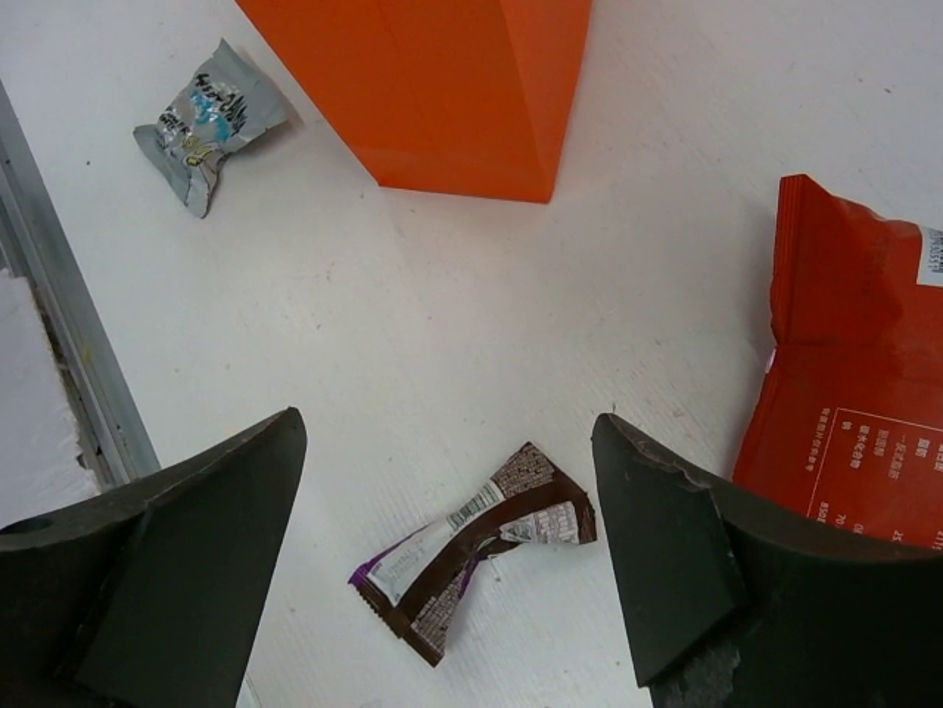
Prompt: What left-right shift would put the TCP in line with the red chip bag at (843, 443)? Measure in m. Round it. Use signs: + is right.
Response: 0.15

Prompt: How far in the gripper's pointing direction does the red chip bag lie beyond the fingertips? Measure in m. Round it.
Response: 0.04

